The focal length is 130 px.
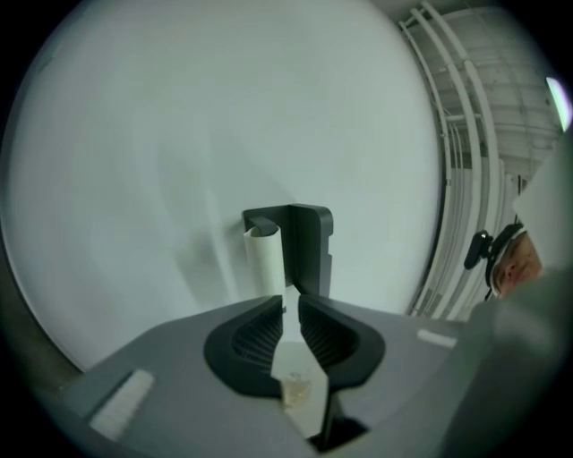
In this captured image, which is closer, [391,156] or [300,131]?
[300,131]

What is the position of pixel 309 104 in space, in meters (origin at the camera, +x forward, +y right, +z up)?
(0.184, 0.038, 0.218)

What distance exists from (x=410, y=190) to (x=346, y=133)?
0.316 meters

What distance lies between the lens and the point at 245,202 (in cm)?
18.9

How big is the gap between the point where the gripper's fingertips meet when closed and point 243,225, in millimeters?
127

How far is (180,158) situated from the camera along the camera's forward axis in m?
0.144

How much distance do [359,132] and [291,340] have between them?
1.706ft

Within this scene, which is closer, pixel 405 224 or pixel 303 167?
pixel 303 167

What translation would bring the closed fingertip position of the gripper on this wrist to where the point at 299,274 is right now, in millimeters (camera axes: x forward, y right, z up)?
(122, 13, -27)

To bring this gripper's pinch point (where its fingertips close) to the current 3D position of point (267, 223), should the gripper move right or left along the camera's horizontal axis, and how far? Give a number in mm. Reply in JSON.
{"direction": "left", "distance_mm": 30}

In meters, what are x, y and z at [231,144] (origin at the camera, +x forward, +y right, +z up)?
(0.164, -0.079, 0.119)

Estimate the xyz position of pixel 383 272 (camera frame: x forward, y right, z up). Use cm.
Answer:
(36.2, 30.2, -13.7)

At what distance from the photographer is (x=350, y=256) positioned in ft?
0.932

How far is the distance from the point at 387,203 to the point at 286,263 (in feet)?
0.955

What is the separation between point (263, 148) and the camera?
0.592 ft

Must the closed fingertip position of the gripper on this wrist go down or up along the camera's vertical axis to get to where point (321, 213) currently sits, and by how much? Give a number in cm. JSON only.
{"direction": "up", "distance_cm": 7.1}

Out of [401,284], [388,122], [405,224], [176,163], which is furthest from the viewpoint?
[401,284]

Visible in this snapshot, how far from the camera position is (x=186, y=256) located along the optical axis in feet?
0.570

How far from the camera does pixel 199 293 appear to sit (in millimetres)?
190

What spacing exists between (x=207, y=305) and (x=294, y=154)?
0.968ft

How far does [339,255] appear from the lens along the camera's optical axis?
0.272m

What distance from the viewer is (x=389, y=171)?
0.912 feet

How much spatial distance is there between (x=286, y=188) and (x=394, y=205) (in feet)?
1.025

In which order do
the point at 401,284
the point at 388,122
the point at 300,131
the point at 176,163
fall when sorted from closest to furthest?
1. the point at 176,163
2. the point at 300,131
3. the point at 388,122
4. the point at 401,284

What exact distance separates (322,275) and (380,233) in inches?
9.72

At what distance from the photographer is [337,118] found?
20.6 cm

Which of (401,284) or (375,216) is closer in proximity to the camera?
(375,216)
